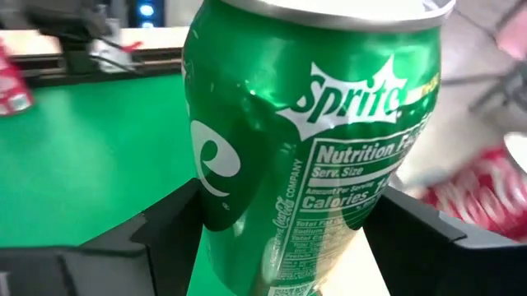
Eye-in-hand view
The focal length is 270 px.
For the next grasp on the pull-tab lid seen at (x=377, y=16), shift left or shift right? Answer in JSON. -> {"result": "right"}
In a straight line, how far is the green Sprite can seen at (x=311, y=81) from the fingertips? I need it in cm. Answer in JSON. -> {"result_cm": 6.4}
